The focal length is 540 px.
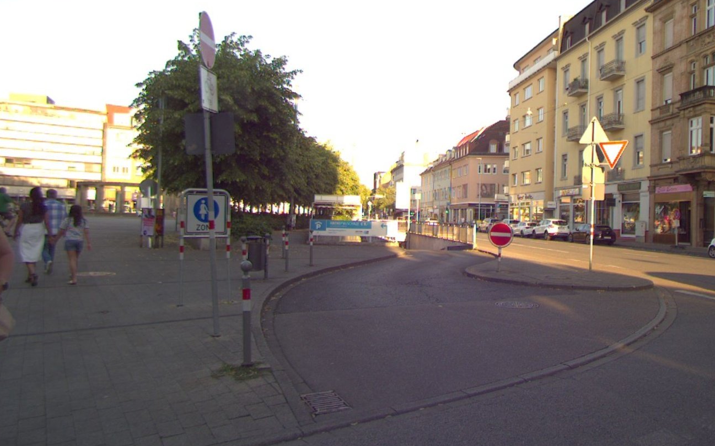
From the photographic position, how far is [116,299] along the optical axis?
8793 mm

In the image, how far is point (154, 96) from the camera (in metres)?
20.1

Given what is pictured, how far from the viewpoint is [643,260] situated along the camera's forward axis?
58.1 feet

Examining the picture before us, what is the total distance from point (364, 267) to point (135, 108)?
11181mm

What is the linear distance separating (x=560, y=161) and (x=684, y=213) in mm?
18644

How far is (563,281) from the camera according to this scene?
11.5 meters

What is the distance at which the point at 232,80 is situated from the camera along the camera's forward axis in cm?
1754

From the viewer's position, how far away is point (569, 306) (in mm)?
8940

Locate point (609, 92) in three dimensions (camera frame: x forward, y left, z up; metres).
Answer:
(40.77, -20.02, 9.97)

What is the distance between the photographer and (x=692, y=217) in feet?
101

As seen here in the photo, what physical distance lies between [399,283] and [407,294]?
131cm

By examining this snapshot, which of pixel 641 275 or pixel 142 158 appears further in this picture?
pixel 142 158

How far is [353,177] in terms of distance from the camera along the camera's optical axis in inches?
2579

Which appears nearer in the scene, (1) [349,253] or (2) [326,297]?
(2) [326,297]

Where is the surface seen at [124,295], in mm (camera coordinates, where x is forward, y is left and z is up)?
(9193, 3635, -1102)

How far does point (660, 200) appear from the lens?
117 ft

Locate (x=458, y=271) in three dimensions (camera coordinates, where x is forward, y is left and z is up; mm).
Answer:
(13537, -2557, -1186)

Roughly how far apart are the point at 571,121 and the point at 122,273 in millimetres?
44109

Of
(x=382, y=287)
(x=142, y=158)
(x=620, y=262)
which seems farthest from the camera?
(x=142, y=158)

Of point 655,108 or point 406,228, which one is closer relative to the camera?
point 655,108

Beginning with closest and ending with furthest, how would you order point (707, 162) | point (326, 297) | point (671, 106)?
1. point (326, 297)
2. point (707, 162)
3. point (671, 106)

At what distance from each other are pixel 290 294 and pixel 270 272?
2704mm

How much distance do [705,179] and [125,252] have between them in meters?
30.3
